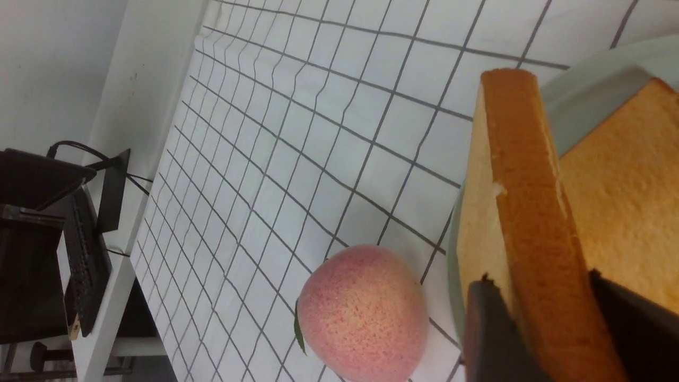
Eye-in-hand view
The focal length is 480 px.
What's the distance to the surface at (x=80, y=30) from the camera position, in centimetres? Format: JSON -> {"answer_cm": 158.7}
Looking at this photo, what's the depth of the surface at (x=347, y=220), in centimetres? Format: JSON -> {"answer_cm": 37.5}
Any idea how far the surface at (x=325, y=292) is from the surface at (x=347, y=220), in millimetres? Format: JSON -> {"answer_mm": 117}
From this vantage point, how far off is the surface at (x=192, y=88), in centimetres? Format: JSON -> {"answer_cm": 72.9}
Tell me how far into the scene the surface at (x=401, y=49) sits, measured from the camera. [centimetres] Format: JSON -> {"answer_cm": 36.3}
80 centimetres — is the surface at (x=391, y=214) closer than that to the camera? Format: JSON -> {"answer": true}
